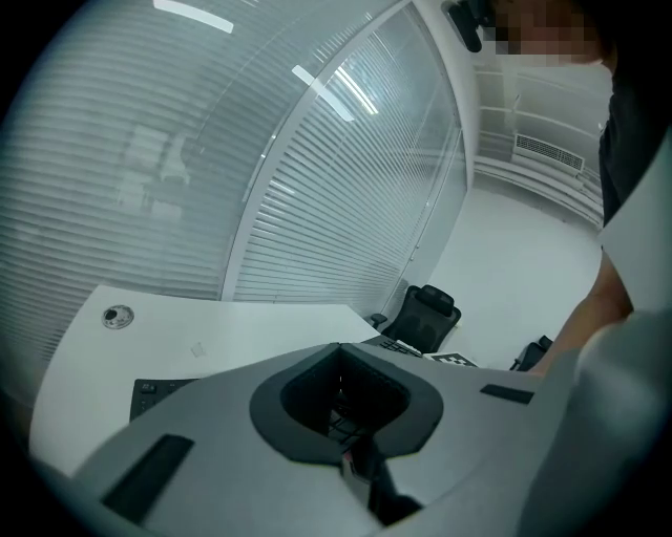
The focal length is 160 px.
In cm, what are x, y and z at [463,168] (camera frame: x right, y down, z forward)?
(130.9, -103.7, 120.8)

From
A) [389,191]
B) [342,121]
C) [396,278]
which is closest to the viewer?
[342,121]

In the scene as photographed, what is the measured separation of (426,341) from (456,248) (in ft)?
4.228

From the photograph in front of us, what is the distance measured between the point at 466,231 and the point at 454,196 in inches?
25.94

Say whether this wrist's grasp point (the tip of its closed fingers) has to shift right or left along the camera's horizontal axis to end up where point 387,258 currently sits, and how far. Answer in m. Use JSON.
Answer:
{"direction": "right", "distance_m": 0.283}

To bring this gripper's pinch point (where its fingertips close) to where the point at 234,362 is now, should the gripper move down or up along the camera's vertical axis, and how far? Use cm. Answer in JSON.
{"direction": "down", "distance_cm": 11.0}

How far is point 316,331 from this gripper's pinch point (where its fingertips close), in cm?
33.5

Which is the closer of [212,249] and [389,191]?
[212,249]

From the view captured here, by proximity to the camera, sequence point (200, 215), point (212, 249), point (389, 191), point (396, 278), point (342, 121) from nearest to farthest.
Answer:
point (200, 215), point (212, 249), point (342, 121), point (389, 191), point (396, 278)

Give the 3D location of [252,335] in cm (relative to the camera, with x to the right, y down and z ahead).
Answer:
(-18.0, 14.3, 30.2)

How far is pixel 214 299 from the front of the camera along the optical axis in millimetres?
354

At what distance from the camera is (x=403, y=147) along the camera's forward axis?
22.15 inches

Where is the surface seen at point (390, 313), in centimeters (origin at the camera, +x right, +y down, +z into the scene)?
(47.2, 39.4, 132.9)

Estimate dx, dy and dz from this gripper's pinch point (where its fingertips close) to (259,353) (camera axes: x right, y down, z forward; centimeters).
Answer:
(-15.6, 11.3, 15.7)

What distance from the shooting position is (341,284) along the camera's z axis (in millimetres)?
695

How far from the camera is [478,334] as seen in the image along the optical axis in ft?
4.842

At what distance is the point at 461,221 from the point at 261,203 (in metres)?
2.265

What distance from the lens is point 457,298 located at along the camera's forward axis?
5.451ft

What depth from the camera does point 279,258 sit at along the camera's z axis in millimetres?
446

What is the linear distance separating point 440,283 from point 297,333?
1.980 meters

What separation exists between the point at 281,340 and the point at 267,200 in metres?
0.332

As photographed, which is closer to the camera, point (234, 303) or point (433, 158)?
point (234, 303)

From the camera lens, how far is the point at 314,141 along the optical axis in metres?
0.347

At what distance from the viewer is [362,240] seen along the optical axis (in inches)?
25.85

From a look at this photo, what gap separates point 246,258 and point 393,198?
2.121 feet

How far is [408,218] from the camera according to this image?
845 millimetres

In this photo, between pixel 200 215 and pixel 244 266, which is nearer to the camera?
pixel 200 215
